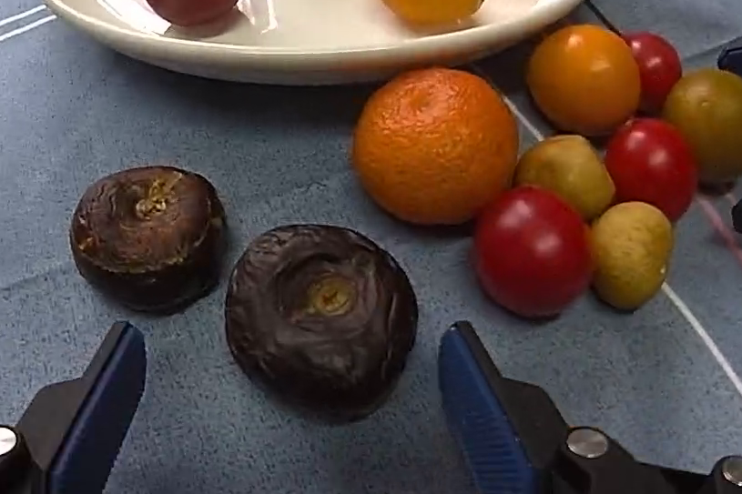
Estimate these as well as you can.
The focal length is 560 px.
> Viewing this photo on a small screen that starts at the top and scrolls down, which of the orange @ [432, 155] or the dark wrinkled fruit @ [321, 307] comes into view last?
the dark wrinkled fruit
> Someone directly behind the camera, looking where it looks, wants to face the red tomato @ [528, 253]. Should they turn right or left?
right
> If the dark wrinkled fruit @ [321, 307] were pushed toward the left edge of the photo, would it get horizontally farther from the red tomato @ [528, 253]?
yes
